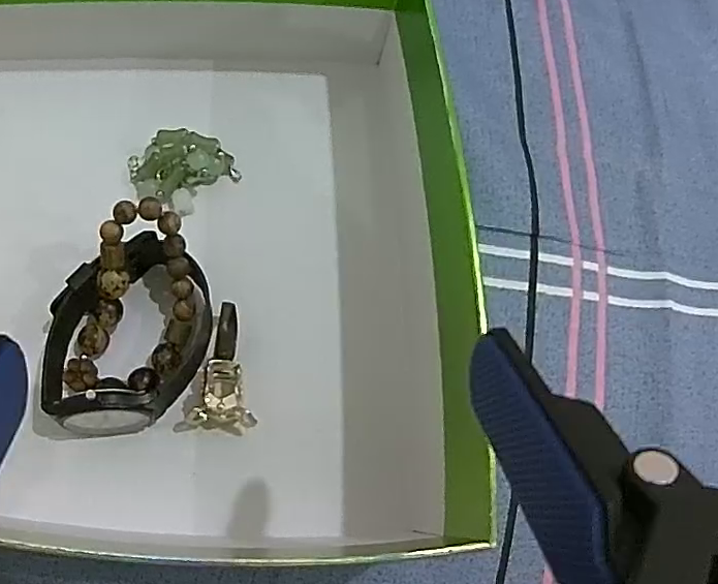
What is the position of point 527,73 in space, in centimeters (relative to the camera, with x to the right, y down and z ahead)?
(8.6, -10.4, 29.5)

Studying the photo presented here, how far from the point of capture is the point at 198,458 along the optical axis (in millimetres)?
212

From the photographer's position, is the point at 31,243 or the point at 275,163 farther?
the point at 275,163

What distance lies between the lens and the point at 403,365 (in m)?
0.227

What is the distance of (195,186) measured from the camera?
243 mm

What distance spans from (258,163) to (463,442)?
141 millimetres

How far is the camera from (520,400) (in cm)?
9.8

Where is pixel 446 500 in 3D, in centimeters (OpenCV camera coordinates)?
(2.8, 6.3, 18.4)

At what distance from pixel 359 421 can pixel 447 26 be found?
0.195 metres

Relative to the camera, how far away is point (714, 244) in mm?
282

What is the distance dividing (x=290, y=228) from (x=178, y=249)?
0.051 metres

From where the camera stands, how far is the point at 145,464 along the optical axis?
20.8 cm

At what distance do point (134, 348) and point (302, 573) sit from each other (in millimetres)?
101

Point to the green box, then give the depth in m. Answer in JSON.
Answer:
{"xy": [445, 159], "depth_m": 0.193}

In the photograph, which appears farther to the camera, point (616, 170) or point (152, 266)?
point (616, 170)

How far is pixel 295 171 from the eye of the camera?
9.98 inches

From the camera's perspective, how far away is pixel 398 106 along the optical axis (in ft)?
0.801

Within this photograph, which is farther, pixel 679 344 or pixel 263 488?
pixel 679 344
